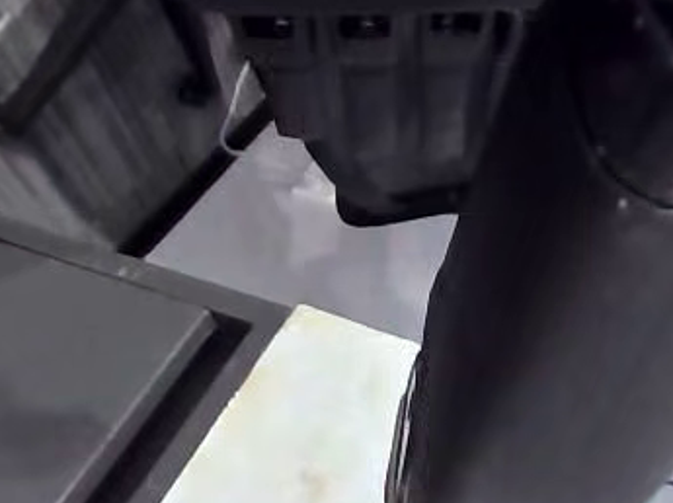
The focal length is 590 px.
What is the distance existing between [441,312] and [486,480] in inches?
0.79

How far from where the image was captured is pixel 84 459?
0.292 metres

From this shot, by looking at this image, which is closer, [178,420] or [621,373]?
[621,373]

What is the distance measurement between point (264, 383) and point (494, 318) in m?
0.250

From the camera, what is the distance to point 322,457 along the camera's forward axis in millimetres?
265

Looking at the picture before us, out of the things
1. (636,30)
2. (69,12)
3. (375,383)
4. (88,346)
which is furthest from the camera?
(69,12)

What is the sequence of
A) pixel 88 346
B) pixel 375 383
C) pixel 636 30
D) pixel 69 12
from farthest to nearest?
1. pixel 69 12
2. pixel 88 346
3. pixel 375 383
4. pixel 636 30

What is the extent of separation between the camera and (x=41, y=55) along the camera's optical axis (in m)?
0.842

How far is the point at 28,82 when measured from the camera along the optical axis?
0.807m

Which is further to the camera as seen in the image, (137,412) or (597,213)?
(137,412)

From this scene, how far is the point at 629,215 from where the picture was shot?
0.142 ft

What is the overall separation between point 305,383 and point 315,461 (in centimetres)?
3.8

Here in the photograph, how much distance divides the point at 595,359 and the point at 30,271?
0.383 meters

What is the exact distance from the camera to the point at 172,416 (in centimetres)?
29.9

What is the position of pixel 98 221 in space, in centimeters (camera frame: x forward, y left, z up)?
(100.1, 35.4, 5.0)

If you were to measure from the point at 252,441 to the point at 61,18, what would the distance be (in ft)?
2.545

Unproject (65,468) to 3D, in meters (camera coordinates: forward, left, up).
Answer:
(0.292, 0.112, -0.092)

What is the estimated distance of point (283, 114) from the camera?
0.127m

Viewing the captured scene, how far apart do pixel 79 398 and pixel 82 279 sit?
3.09 inches

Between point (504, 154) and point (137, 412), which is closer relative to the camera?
point (504, 154)

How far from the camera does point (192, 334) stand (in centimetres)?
32.6

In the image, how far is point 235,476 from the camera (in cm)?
27.0

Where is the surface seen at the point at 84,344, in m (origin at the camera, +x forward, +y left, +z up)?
(0.337, 0.123, -0.045)
